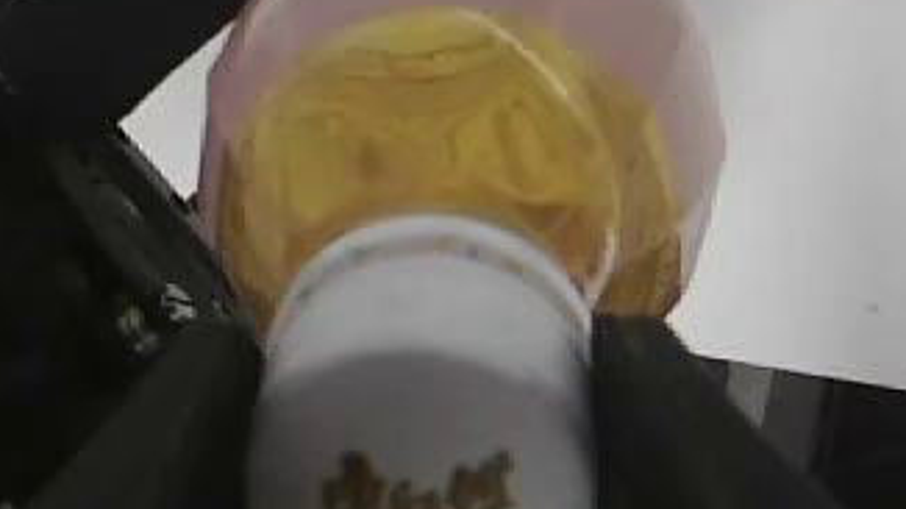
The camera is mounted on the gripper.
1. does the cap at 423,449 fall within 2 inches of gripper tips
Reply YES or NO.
YES
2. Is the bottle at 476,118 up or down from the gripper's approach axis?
Shift up.
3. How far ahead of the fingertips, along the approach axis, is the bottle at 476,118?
That'd be 1.9 centimetres.
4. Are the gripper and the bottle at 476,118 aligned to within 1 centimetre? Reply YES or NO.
NO
